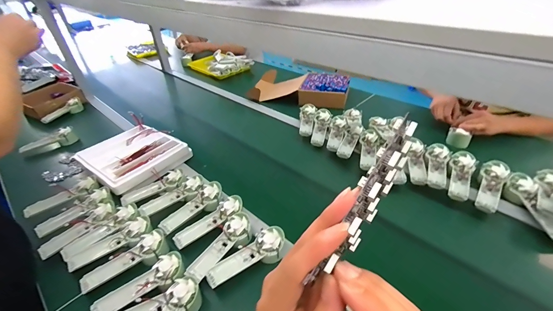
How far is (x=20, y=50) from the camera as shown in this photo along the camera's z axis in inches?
23.26

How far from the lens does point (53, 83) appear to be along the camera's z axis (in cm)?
145.0

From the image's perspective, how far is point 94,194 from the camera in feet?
2.523

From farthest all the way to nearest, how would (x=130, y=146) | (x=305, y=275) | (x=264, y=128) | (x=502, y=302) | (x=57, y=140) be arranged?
(x=264, y=128) → (x=57, y=140) → (x=130, y=146) → (x=502, y=302) → (x=305, y=275)

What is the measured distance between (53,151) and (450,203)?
136.5 centimetres

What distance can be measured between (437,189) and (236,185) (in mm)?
782

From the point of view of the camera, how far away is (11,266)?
61.4cm

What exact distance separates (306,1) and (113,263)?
63.8 cm

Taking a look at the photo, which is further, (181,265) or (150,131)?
(150,131)

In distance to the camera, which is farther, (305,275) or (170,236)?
(170,236)

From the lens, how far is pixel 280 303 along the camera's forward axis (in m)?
0.192

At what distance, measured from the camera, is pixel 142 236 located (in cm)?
64.9

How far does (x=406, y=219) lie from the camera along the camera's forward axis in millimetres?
646

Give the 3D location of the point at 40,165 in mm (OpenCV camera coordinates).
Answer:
(-877, 37, 1051)

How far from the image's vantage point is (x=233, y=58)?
154.4 cm

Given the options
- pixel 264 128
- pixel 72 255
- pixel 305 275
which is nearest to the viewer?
pixel 305 275

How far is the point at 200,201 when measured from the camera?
73.7cm

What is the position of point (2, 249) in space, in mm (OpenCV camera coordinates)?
(-573, 195, 589)

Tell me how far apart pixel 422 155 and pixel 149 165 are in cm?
79.5

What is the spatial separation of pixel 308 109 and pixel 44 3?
48.31 inches

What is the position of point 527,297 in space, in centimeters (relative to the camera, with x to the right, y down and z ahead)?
(46.3, 26.3, 52.2)

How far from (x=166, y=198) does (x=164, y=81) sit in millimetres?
1267
